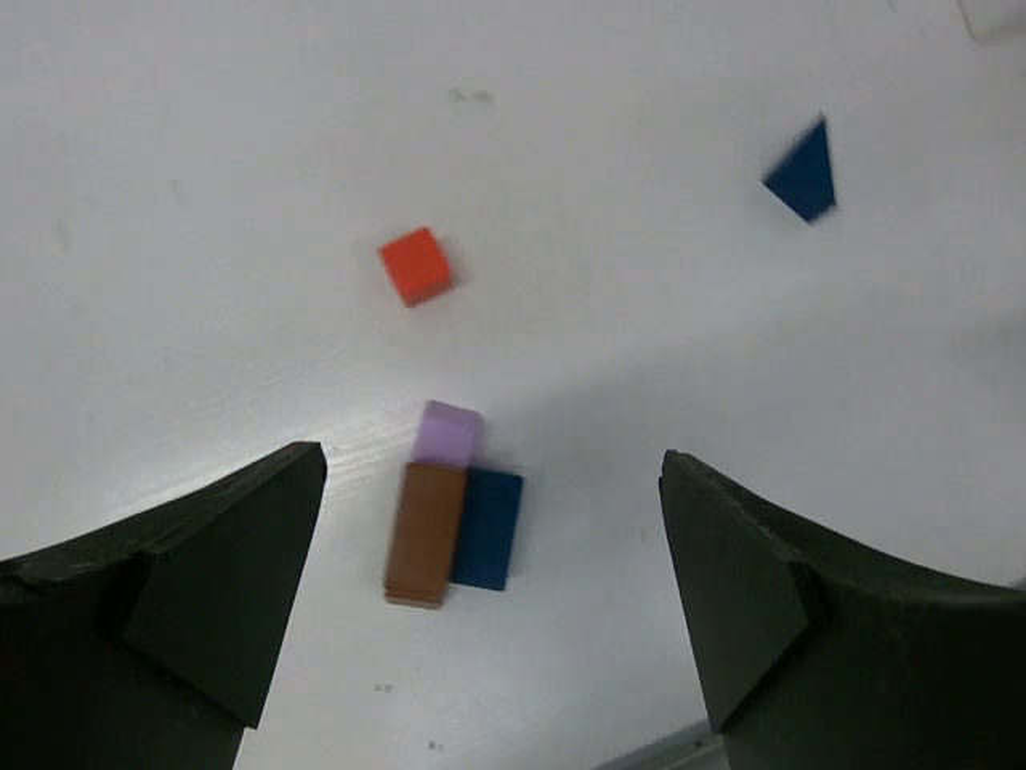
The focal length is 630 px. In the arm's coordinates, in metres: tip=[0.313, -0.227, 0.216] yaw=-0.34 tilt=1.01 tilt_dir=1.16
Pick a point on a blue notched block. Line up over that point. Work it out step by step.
Blue notched block: at (489, 501)
Going straight down, the gripper lands at: (465, 465)
Offset right in the image ≈ 0.013 m
Offset up in the image ≈ -0.019 m
Image right, in the arm's axes = (cos(yaw), sin(yaw)) = (cos(-0.34), sin(-0.34)) = (0.943, -0.333)
Image up, in the arm's axes = (-sin(yaw), cos(yaw)) = (0.333, 0.943)
Move = offset right × image right + offset up × image up = 0.013 × (0.943, -0.333) + (-0.019) × (0.333, 0.943) = (0.006, -0.022) m
New position = tip + move = (0.313, -0.227) + (0.006, -0.022) = (0.319, -0.249) m
Length of the move = √(0.006² + (-0.022)²) = 0.023 m
Already lined up (within 0.02 m)? 0.023 ≥ 0.02, so no
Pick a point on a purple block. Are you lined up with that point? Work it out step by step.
Purple block: at (451, 429)
Going straight down, the gripper lands at: (465, 465)
Offset right in the image ≈ -0.007 m
Offset up in the image ≈ 0.019 m
Image right, in the arm's axes = (cos(yaw), sin(yaw)) = (cos(-0.34), sin(-0.34)) = (0.943, -0.333)
Image up, in the arm's axes = (-sin(yaw), cos(yaw)) = (0.333, 0.943)
Move = offset right × image right + offset up × image up = -0.007 × (0.943, -0.333) + 0.019 × (0.333, 0.943) = (0.000, 0.020) m
New position = tip + move = (0.313, -0.227) + (0.000, 0.020) = (0.313, -0.207) m
Length of the move = √(0.000² + 0.020²) = 0.02000 m
Lined up (within 0.02 m)? 0.02000 ≥ 0.02, so no
